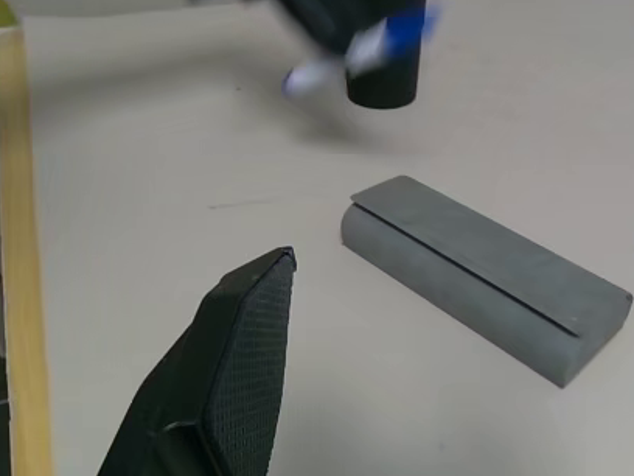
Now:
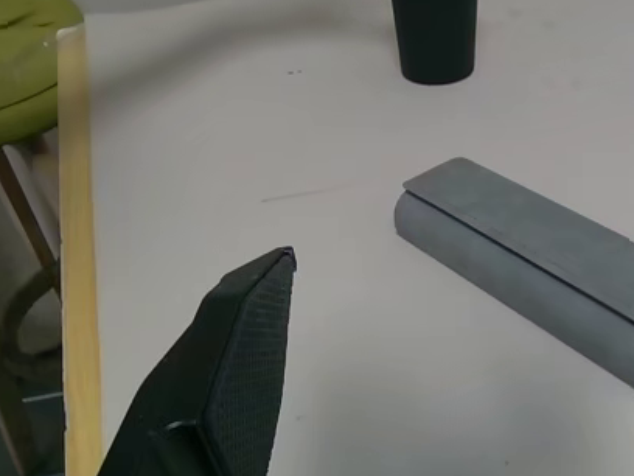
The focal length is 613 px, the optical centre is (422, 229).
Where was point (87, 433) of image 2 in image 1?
[35, 422]
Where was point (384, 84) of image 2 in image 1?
[329, 106]
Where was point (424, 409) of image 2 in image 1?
[367, 402]
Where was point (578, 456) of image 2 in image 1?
[506, 443]
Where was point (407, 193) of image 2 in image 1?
[355, 206]
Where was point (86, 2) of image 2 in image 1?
[16, 1]
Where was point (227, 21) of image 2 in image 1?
[174, 34]
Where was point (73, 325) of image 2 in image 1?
[17, 320]
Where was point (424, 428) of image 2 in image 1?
[367, 418]
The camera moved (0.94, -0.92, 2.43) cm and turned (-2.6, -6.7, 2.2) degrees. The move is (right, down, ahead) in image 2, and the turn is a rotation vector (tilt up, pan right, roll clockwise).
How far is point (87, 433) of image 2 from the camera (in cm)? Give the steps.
Match in image 1: (35, 422)
Lens distortion: small
With the camera's turn undone = (35, 422) rotated by (2.6, 6.7, -2.2) degrees = (139, 393)
Shift in x = 139 - 87 = 52 px
Pixels from centre = 139 - 422 = -283 px
Depth = (focal length * move right - pixels from centre * move ahead) / shift = (613 * 0.94 - (-283) * 2.43) / 52 = (576.22 - (-687.69)) / 52 = 1263.91 / 52 = 24.3 cm
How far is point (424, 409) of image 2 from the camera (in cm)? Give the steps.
Match in image 1: (367, 402)
Lens distortion: small
With the camera's turn undone = (367, 402) rotated by (2.6, 6.7, -2.2) degrees = (445, 372)
Shift in y = 372 - 409 = -37 px
Pixels from centre = 372 - 229 = 143 px
Depth = (focal length * move down - pixels from centre * move ahead) / shift = (613 * (-0.92) - 143 * 2.43) / (-37) = (-563.96 - 347.49) / (-37) = -911.45 / (-37) = 24.6 cm
